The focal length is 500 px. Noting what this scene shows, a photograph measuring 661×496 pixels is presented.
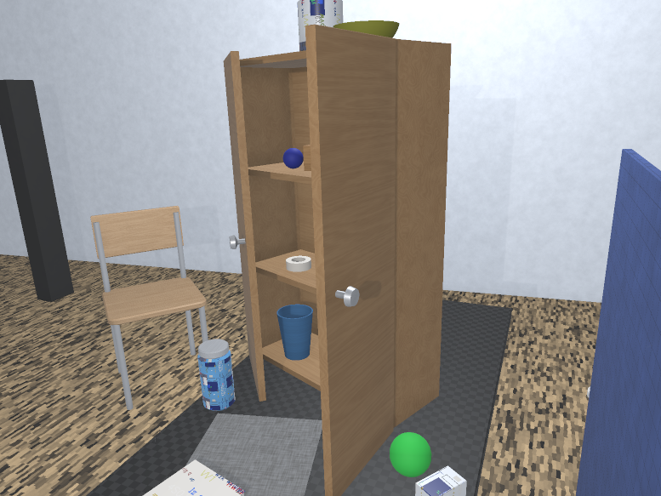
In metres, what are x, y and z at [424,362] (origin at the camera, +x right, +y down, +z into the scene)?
(0.180, 0.221, 0.968)

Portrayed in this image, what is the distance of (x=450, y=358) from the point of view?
1176mm

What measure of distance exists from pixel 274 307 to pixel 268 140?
40.0 cm

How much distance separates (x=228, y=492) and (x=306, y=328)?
42.9 cm

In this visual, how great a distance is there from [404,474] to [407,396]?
6.92 inches

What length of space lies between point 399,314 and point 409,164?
0.259m

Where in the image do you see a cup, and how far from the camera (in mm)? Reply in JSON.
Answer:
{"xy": [295, 330], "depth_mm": 1133}

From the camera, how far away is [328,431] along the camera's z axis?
2.370 feet

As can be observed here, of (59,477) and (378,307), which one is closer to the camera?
(378,307)

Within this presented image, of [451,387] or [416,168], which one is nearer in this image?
[416,168]

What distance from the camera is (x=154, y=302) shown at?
2384 millimetres

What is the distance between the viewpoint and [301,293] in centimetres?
128.8

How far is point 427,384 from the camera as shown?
99.2 cm

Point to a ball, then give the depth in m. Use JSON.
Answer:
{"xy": [293, 158], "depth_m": 1.032}

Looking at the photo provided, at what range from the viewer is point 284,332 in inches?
45.06

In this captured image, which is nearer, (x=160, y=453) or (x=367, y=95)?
(x=367, y=95)

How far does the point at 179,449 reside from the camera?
35.31 inches

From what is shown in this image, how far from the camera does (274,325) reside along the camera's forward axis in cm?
124.3

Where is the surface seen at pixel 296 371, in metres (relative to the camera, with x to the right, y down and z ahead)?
(-0.076, 0.275, 1.118)
